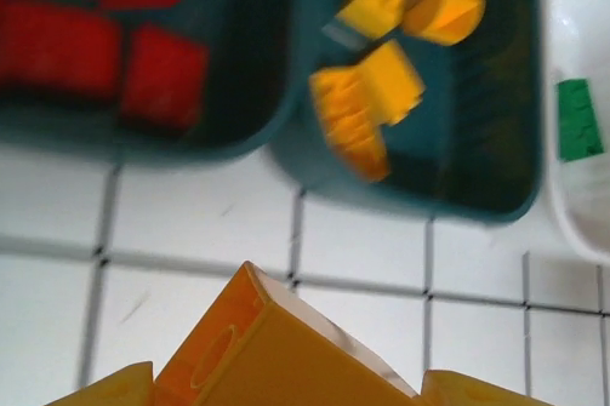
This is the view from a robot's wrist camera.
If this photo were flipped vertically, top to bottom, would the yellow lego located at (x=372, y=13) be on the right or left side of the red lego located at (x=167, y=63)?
right

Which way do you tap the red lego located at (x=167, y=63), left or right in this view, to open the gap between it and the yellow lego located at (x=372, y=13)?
left

